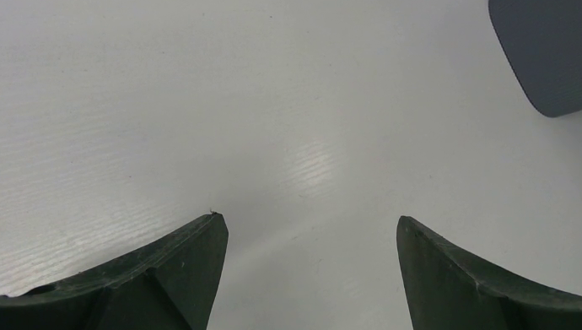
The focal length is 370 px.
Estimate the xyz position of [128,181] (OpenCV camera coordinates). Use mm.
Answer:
(-105, 11, 246)

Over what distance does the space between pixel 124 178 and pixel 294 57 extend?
170 mm

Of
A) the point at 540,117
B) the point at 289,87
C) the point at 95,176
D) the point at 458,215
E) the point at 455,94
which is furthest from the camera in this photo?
the point at 540,117

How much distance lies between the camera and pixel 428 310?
3.94 inches

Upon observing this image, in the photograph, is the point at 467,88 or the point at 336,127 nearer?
the point at 336,127

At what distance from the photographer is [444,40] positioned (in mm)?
416

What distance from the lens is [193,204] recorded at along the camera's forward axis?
0.259m

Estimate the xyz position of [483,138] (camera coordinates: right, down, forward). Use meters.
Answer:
(0.222, -0.030, 0.404)

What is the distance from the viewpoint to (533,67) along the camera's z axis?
1.446ft

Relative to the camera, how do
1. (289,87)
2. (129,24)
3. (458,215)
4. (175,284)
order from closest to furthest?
1. (175,284)
2. (129,24)
3. (289,87)
4. (458,215)

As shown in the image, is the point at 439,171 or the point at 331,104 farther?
the point at 439,171

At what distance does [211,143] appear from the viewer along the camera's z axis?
0.274m

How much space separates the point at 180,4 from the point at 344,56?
147 millimetres

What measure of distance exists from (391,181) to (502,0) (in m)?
0.315

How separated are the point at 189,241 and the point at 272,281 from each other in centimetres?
16.8

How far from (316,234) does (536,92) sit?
1.211 feet

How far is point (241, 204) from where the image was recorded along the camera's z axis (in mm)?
272

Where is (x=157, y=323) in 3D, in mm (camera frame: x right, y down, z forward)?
(-33, 39, 91)

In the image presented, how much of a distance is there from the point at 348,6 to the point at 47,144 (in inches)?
11.14

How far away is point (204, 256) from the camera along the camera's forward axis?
12.5 cm

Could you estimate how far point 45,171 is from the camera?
0.751 ft

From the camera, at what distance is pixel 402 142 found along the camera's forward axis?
352 millimetres

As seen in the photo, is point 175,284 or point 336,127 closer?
point 175,284
